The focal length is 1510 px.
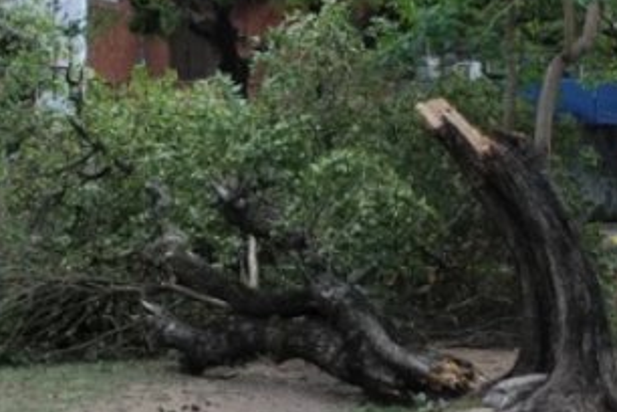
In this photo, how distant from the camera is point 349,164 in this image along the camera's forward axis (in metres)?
11.6

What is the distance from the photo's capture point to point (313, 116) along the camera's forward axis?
41.8ft

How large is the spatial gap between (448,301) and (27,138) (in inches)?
158

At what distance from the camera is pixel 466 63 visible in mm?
13719

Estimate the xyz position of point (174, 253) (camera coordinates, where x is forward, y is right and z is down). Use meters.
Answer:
(11.67, -1.04, 0.37)

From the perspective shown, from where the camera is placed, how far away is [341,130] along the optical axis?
42.5 ft

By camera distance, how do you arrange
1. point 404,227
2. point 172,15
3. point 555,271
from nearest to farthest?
point 555,271 → point 404,227 → point 172,15

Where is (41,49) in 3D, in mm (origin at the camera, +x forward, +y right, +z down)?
(13562, -2409, -1409)

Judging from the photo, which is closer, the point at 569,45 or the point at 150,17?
the point at 569,45

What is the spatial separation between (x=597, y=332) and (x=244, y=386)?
8.95ft

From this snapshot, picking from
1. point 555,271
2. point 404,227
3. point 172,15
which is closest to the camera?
point 555,271

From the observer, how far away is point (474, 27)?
39.5 ft

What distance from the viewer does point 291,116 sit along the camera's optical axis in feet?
41.3

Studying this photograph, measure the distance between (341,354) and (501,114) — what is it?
3.93m

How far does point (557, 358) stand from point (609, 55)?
5170 mm

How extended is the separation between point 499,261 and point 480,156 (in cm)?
343

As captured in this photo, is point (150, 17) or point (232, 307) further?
point (150, 17)

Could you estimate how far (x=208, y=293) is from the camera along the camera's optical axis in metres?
11.7

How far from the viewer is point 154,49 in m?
42.4

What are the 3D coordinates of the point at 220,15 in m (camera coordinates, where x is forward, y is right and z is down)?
(21.61, -1.26, -2.72)

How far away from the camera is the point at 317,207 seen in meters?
11.7

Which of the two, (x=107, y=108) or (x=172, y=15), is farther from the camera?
(x=172, y=15)

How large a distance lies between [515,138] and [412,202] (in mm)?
1782
